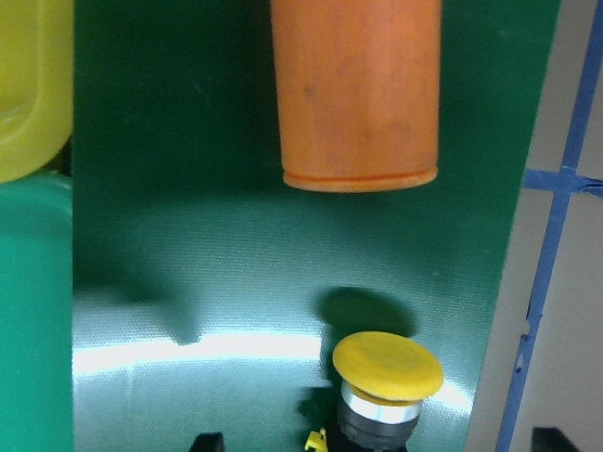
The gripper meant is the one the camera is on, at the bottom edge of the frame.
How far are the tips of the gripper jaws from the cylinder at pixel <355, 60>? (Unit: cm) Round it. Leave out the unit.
11
